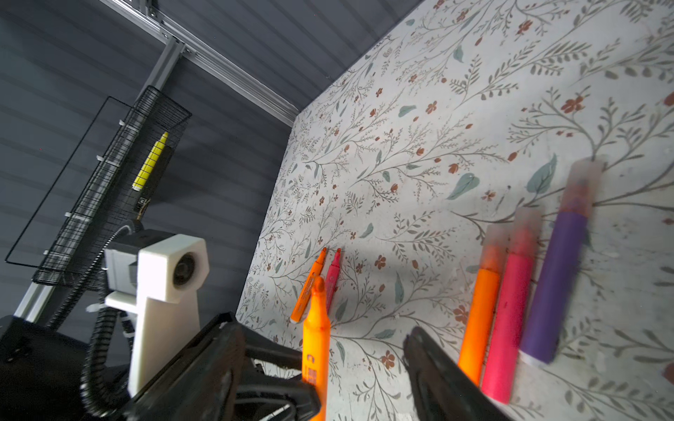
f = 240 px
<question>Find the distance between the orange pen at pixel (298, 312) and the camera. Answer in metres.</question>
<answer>approximately 0.372 m</answer>
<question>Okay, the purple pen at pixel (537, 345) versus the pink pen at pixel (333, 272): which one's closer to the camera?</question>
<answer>the purple pen</answer>
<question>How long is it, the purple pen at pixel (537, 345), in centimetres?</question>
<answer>approximately 13.8 cm</answer>
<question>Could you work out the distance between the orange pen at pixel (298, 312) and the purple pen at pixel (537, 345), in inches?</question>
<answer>approximately 11.6 in</answer>
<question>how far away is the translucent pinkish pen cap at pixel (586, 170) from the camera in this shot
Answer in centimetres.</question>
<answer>approximately 16.3 cm</answer>
